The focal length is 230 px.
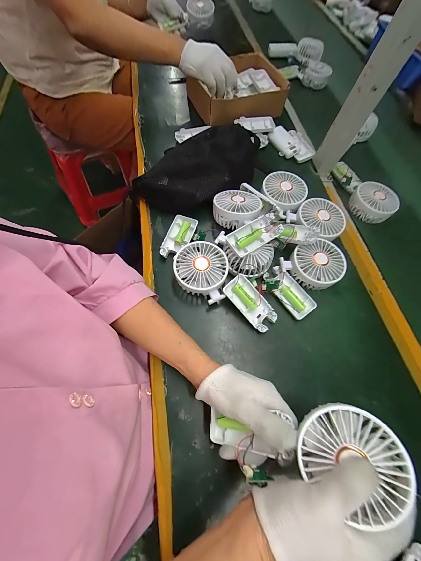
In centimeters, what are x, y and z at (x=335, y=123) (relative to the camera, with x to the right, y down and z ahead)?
(25.4, -31.8, 45.7)

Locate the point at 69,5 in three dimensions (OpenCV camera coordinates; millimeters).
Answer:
(-286, -557, 456)

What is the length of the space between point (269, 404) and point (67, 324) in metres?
0.224

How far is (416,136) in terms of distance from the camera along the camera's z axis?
0.675m

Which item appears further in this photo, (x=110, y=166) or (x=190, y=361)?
(x=110, y=166)

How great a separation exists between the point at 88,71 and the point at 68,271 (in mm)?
779

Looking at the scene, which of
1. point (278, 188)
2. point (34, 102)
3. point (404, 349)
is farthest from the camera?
point (34, 102)

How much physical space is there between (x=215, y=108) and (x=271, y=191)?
0.280 m

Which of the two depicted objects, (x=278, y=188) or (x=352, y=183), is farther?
(x=352, y=183)

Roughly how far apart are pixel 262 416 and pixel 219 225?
0.319 metres

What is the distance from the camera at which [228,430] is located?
0.894 ft

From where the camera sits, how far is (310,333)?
0.366 meters

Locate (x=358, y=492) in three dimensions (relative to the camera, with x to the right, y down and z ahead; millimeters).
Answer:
(117, 167, 177)

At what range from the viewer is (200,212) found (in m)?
0.433

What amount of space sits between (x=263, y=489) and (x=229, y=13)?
132.3 cm

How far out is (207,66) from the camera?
0.511 metres

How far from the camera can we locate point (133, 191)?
0.445 meters

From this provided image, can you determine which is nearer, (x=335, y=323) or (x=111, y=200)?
(x=335, y=323)

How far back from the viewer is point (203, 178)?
1.325ft

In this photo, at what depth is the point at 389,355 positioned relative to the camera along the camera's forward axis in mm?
359

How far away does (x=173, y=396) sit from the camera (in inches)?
12.48

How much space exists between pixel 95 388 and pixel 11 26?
0.953m

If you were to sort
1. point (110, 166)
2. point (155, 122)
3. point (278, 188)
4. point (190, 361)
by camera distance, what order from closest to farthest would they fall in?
point (190, 361) < point (278, 188) < point (155, 122) < point (110, 166)
